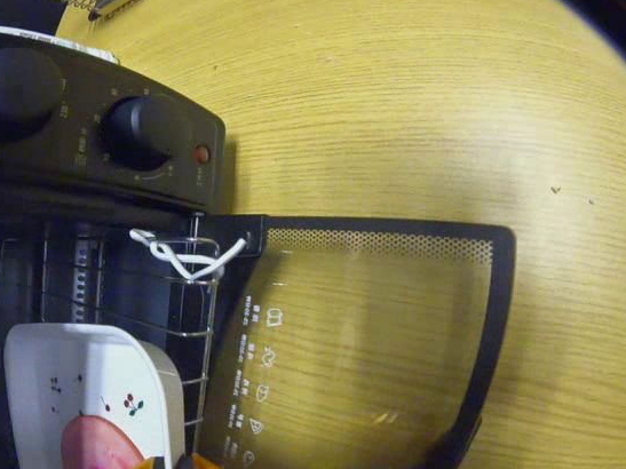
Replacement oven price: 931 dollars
**Is the black toaster oven @ <54, 145> more than 0.3 m from where the picture was taken? Answer in JSON.**
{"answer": false}

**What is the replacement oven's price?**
931 dollars

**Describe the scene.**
A black appliance with round knobs sits on a light wood-grain surface with its glass door open. A white dish with a cherry pattern and something pink in it is at the lower left, near a wire rack with a white cord tied to it. Orange tips show at the bottom edge of the view.

**between the spot at pixel <206, 169> and the spot at pixel <245, 56> which is further from camera
Answer in JSON.**
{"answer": "spot at pixel <245, 56>"}

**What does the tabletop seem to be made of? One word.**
Wood

**Depth check: which is nearer the camera, the spot at pixel <318, 141> or the spot at pixel <354, 464>? Answer in JSON.**
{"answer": "spot at pixel <354, 464>"}

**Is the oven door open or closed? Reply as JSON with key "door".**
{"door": "open"}

**Depth to the white plate @ <78, 376>, please. Measure in metres. Answer in JSON.**
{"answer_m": 0.154}

